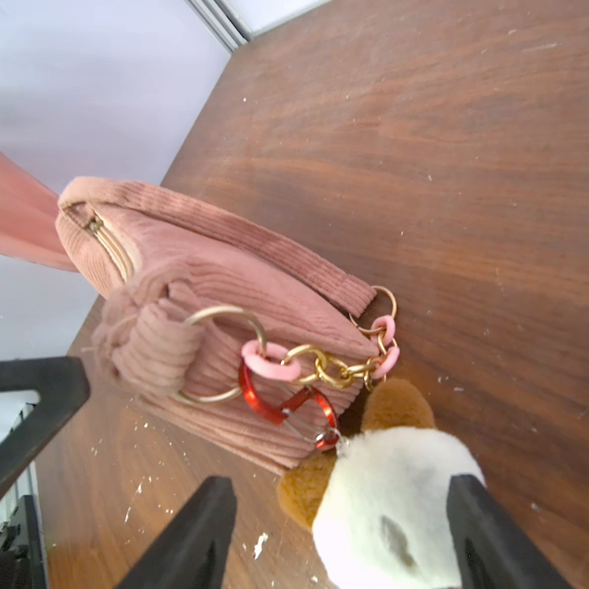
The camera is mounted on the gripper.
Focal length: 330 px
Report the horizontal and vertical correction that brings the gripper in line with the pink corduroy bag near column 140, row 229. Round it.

4 inches to the left and 1 inch up

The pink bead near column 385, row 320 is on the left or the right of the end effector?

right

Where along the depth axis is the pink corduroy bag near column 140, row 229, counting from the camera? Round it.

approx. 7 inches

